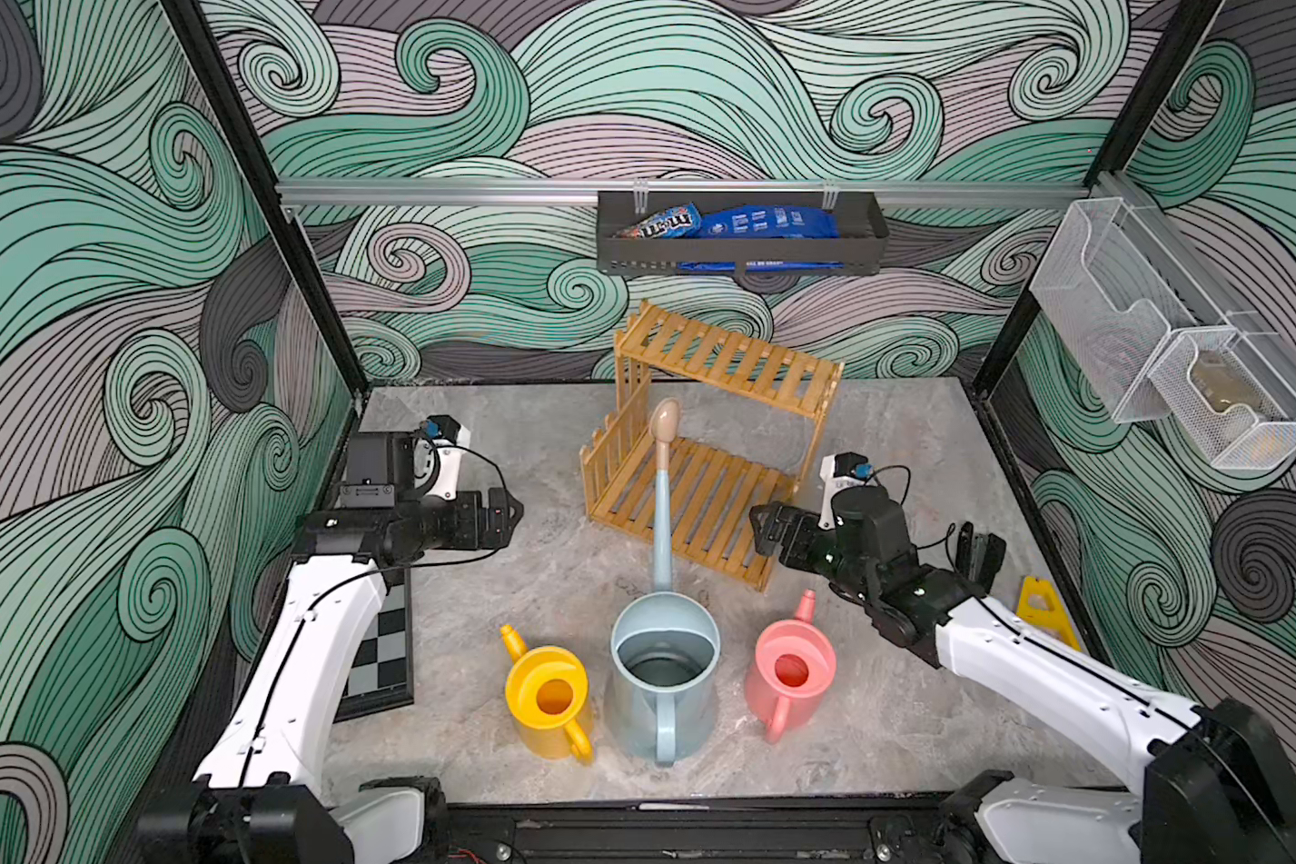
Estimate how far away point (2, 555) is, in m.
0.579
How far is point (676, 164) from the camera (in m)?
0.961
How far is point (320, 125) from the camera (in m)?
0.912
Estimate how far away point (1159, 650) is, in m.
0.863
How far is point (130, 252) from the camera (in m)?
0.727
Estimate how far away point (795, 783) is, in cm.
79.7
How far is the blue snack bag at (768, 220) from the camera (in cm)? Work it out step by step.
Edges: (700, 220), (836, 220)
True size ≈ 19.7 cm
Apparent size = 836 - 700 = 136 px
Focal length ≈ 660 px
Distance from the camera = focal length * true size / apparent size = 660 * 19.7 / 136 = 95.6 cm
